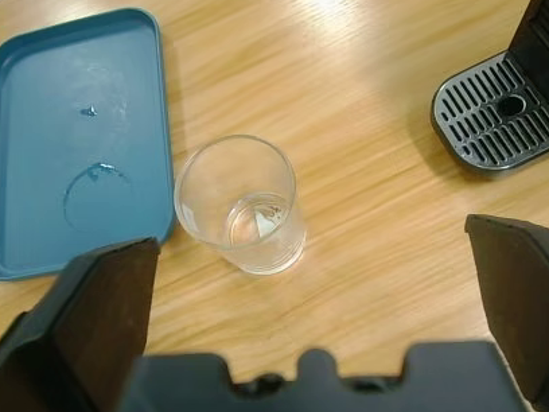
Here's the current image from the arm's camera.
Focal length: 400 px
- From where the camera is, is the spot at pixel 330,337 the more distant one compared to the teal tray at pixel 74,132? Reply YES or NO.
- NO
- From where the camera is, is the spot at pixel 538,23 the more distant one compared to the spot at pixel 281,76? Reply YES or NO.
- NO
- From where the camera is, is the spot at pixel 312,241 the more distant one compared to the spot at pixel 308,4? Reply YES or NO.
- NO
